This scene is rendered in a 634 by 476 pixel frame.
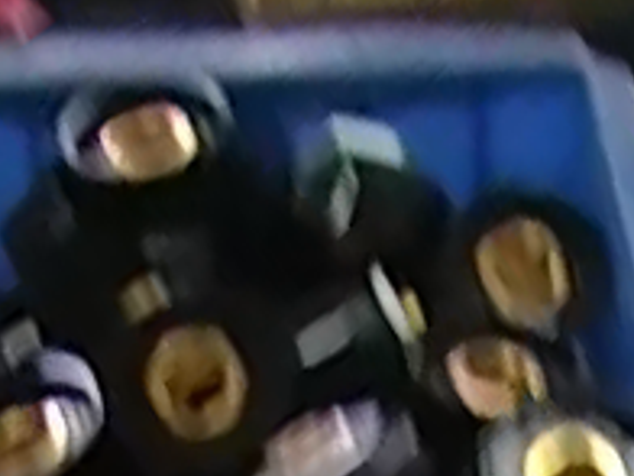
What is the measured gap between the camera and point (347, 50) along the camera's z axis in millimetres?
482

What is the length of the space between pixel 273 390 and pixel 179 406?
2.9cm

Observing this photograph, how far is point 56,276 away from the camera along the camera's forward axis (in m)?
0.442

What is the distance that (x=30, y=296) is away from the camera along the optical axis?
444 mm

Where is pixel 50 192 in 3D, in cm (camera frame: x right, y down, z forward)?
(-6.0, -1.0, 43.8)

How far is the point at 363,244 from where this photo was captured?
1.378 ft

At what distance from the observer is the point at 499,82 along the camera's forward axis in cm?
45.0

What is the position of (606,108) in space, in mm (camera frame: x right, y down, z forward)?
(65, -29, 425)

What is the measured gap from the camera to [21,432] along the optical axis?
0.401 meters

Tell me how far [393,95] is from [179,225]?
63 mm

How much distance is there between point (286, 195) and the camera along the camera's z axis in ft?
1.385

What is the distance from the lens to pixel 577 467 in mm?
352

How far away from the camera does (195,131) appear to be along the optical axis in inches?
16.98

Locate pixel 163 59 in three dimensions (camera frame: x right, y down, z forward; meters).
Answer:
(-0.038, -0.044, 0.480)
